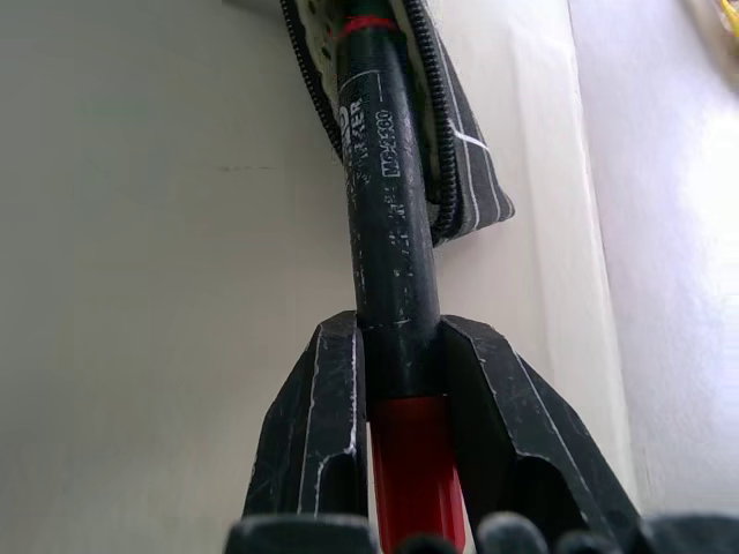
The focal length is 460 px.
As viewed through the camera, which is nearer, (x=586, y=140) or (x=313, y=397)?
(x=313, y=397)

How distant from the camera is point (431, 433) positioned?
0.274ft

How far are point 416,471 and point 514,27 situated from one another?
0.852ft

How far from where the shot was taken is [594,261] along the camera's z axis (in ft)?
0.841

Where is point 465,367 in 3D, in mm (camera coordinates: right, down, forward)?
(17, 16, 78)

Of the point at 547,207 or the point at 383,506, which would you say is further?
the point at 547,207

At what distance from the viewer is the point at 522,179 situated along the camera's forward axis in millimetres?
240

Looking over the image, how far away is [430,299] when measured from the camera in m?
0.094

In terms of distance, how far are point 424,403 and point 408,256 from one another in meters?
0.030

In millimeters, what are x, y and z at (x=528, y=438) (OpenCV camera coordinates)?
(22, 21, 60)

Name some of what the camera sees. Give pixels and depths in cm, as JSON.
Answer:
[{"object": "red marker", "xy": [388, 232], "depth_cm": 9.7}]

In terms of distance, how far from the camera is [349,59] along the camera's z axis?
11.1 cm

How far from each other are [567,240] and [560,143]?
58mm

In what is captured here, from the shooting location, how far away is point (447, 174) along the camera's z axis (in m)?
0.111

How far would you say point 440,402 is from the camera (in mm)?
86

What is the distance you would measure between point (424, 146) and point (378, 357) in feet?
0.183

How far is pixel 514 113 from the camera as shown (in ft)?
0.804
